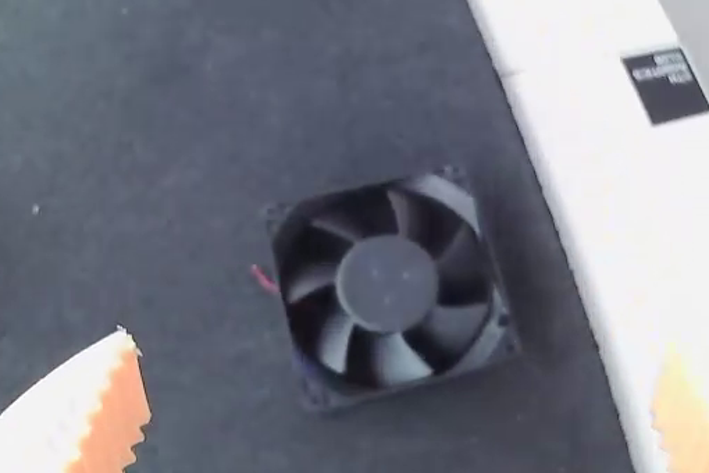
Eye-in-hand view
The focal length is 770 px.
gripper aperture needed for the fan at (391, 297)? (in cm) 8.9 cm
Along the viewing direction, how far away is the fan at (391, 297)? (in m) 0.319 m
